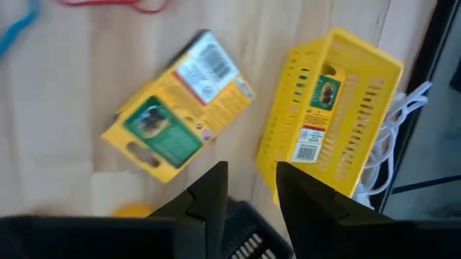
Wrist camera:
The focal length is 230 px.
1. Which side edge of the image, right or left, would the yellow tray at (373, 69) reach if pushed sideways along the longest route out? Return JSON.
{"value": "left"}
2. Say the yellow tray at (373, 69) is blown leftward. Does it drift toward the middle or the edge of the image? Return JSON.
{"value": "the middle"}
